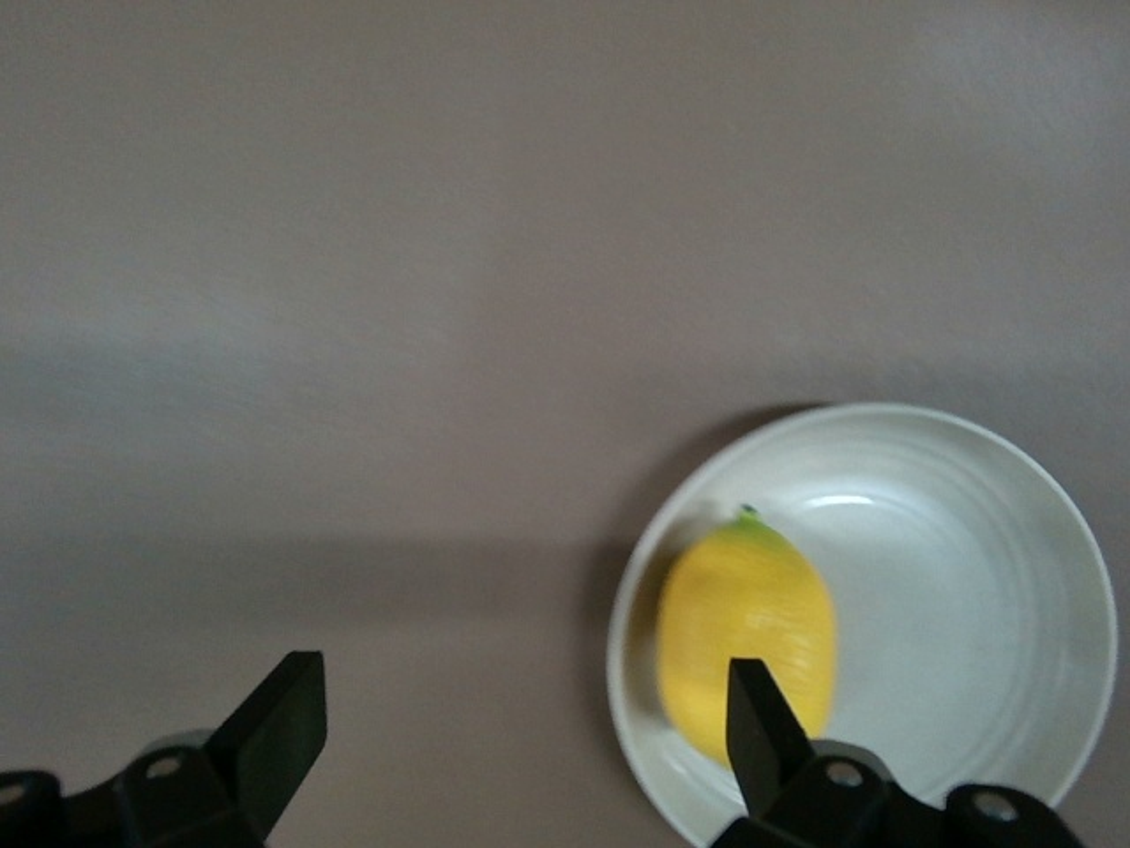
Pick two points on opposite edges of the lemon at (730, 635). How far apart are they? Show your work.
Actual size ≈ 5.9 cm
Opposite edges: (658, 639), (834, 631)
Size in pixels = sqrt((834 - 658)^2 + (639 - 631)^2) = 176 px
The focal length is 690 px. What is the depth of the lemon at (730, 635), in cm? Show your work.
Depth = focal length * actual size / size in pixels = 690 * 5.9 / 176 = 23.1 cm
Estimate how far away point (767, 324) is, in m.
0.272
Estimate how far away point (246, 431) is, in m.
0.270
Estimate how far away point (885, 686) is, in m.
0.276
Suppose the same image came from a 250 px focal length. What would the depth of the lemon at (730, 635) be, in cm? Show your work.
Depth = focal length * actual size / size in pixels = 250 * 5.9 / 176 = 8.4 cm
